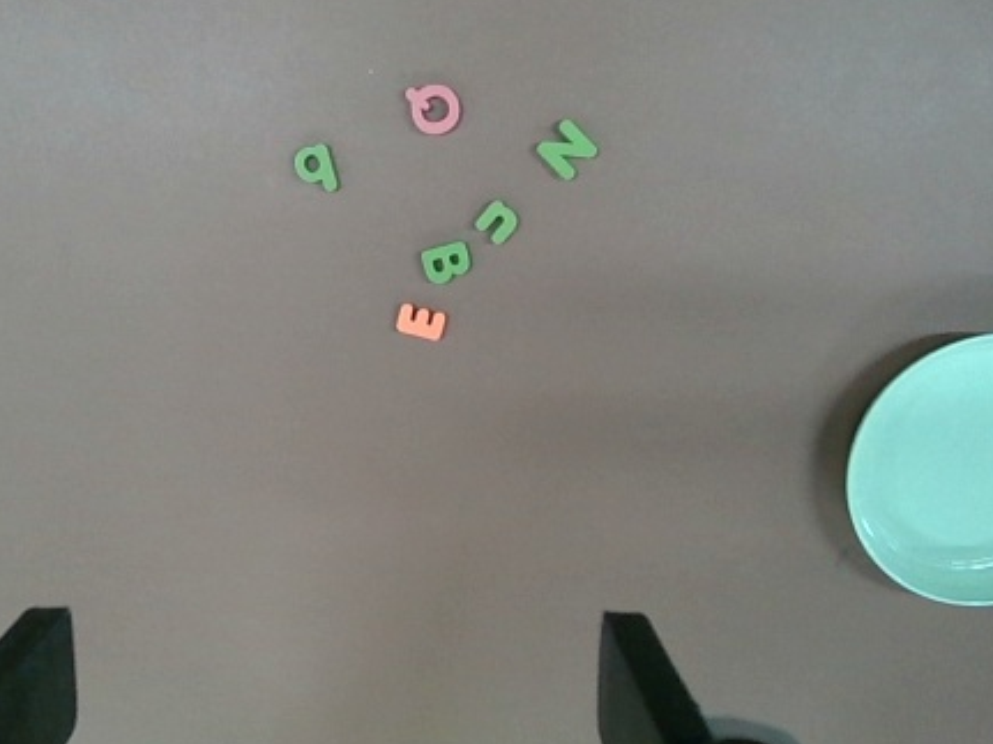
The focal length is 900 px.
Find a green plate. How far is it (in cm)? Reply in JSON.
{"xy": [987, 454], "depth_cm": 63.1}
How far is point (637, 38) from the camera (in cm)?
59.4
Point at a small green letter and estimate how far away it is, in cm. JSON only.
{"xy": [316, 160], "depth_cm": 61.3}
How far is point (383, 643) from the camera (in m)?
0.680
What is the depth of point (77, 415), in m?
0.654
